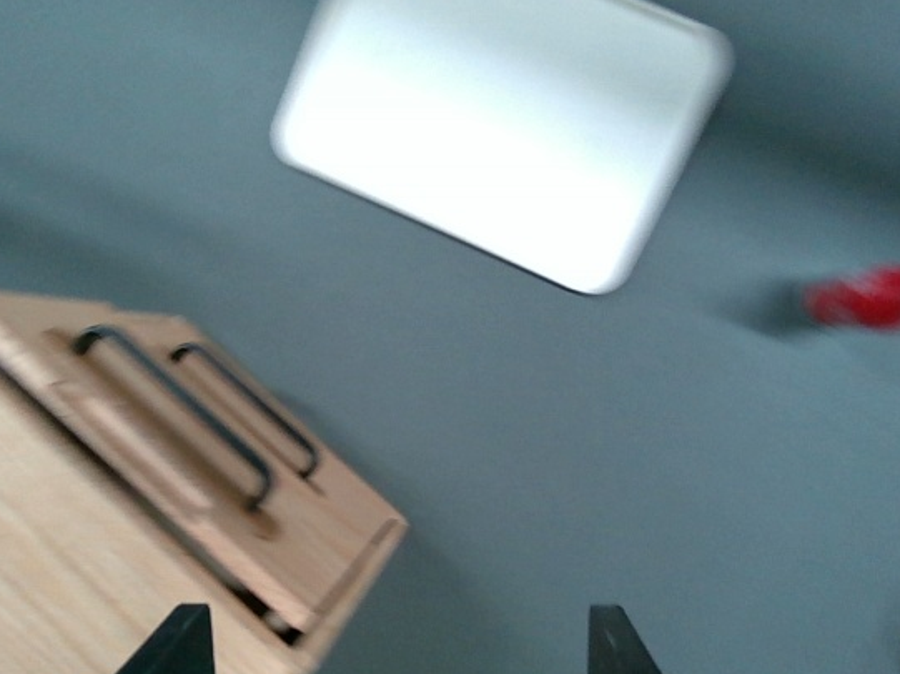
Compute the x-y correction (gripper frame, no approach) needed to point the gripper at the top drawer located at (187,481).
Left 13.5 cm; down 2.4 cm.
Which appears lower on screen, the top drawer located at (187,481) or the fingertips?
The fingertips.
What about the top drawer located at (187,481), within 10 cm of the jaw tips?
No.
